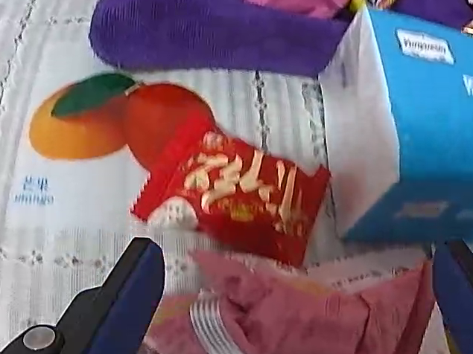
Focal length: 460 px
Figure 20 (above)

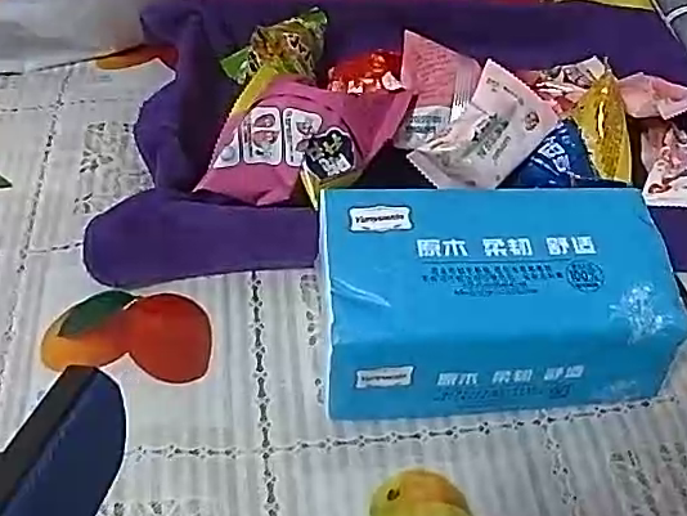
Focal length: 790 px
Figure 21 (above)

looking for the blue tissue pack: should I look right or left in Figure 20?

right

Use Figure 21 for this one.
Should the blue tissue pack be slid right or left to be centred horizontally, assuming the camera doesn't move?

left

